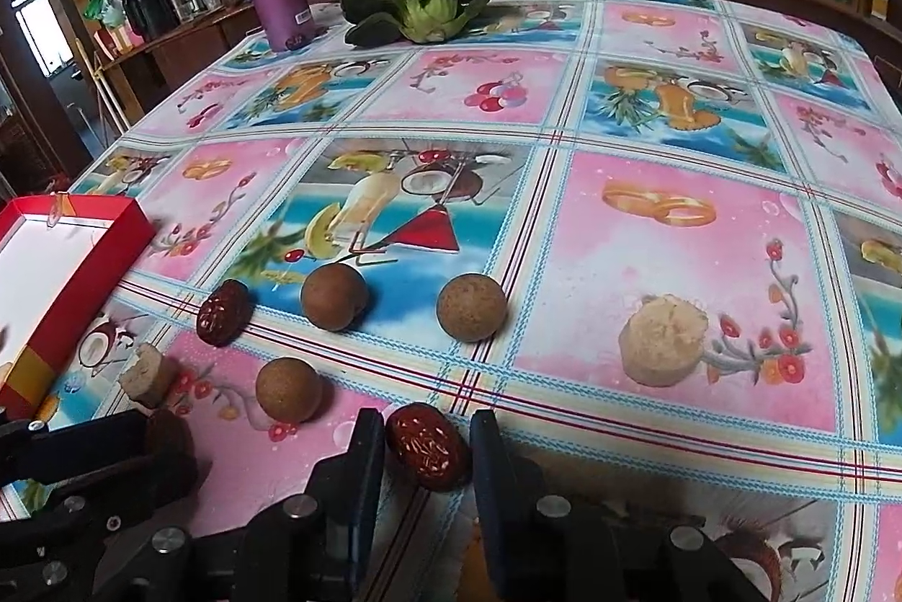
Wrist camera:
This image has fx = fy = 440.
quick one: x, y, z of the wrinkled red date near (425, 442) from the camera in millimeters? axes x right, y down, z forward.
0, 35, 112
